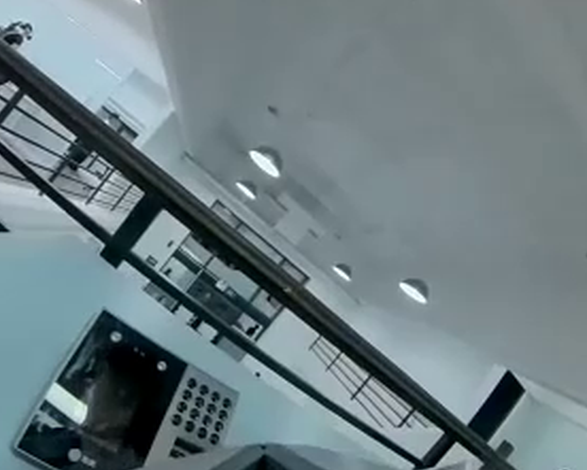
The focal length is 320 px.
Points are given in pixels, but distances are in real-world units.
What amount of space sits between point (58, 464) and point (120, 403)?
0.07m

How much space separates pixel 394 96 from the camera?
319.2 cm

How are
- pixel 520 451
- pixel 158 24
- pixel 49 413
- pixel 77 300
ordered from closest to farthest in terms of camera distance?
pixel 49 413 < pixel 77 300 < pixel 158 24 < pixel 520 451

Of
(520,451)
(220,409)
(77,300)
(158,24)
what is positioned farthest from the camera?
(520,451)

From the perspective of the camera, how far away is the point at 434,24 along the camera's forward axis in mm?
2364

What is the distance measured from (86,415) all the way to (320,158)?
488.5cm

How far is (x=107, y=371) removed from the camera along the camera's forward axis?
0.21m

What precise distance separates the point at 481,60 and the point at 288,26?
6.508ft

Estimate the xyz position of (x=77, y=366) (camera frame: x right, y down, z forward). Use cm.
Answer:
(-16.5, 9.7, 20.1)

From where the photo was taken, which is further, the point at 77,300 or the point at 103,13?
the point at 103,13

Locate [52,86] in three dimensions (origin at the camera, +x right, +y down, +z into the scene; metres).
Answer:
(-0.674, -0.449, 0.754)

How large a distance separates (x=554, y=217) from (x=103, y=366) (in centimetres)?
367.6

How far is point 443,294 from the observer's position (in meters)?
5.03

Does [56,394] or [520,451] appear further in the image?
[520,451]

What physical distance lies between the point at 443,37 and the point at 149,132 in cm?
427.6

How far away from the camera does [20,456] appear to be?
0.14 m

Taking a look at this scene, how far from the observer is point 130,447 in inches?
7.71

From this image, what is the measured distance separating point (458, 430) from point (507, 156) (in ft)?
8.61

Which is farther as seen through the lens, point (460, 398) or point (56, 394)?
point (460, 398)

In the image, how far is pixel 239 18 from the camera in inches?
125.53

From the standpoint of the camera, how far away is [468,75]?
2.50 m

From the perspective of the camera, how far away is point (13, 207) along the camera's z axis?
2275mm

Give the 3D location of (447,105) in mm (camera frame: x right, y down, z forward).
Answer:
(1446, -1242, 2858)
